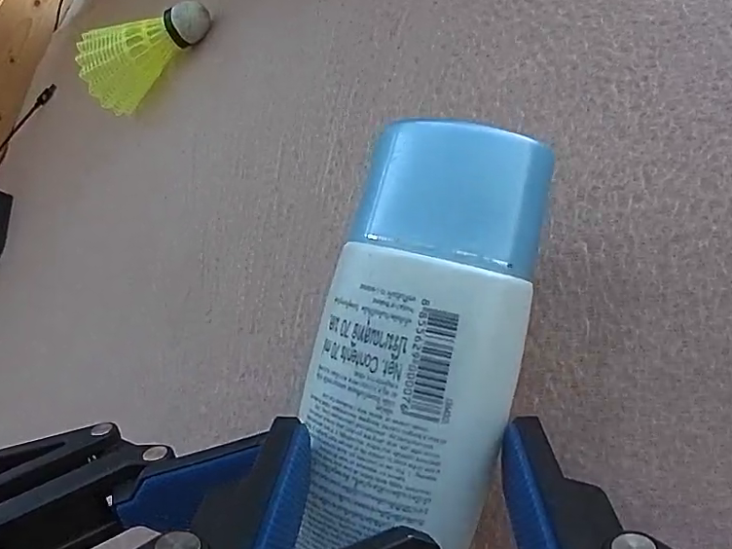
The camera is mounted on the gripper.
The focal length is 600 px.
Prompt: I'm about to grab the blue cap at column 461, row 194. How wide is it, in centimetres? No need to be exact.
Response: 4 cm

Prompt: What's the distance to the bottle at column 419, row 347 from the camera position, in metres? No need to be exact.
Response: 0.11 m

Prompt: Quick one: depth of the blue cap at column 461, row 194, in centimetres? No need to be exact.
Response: 12 cm

